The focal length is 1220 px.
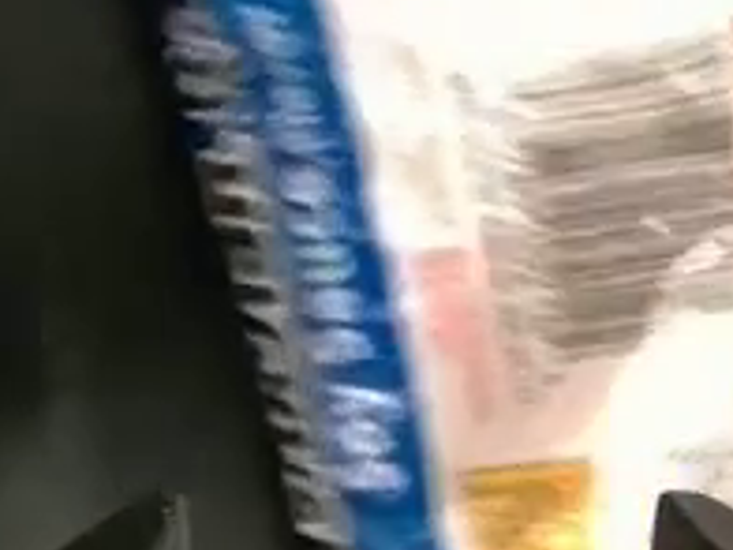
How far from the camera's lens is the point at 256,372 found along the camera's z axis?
0.148 meters

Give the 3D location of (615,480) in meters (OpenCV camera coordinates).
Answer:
(0.028, 0.023, 0.138)

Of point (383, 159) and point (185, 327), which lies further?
point (185, 327)

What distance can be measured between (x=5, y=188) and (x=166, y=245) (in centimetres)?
1.9

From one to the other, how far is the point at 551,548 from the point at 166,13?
7.4cm

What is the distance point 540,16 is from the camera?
4.80 inches

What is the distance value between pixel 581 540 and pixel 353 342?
0.037m

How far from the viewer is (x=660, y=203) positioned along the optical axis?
0.432 ft

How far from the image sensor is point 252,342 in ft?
0.483

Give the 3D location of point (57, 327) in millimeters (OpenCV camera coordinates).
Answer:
(-35, 6, 137)

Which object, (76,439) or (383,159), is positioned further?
(76,439)

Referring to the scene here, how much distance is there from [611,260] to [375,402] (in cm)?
2.9

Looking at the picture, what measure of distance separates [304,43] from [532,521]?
5.8cm

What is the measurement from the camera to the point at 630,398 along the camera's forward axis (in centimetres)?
13.6

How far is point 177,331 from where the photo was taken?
5.65 inches

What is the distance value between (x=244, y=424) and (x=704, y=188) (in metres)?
0.060

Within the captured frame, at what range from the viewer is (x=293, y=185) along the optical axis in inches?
4.77

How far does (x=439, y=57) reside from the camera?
0.119 metres

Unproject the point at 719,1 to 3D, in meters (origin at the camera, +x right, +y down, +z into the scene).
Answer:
(0.037, -0.028, 0.130)

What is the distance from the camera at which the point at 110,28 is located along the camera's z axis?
0.449 ft
